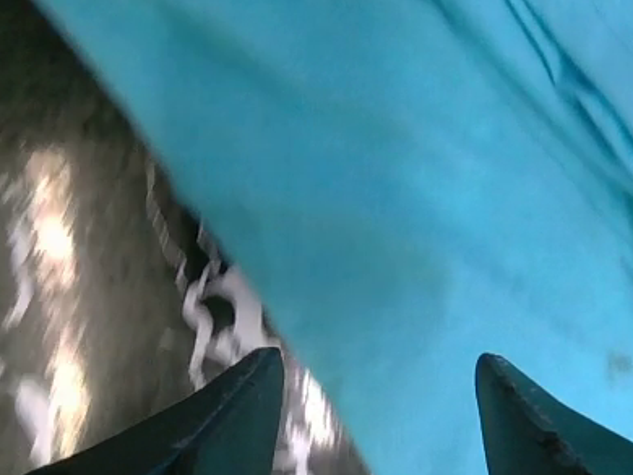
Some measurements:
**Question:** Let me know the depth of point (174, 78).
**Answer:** about 0.150m

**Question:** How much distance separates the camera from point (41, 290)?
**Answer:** about 0.160m

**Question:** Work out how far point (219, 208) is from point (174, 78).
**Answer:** about 0.031m

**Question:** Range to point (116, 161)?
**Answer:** about 0.154m

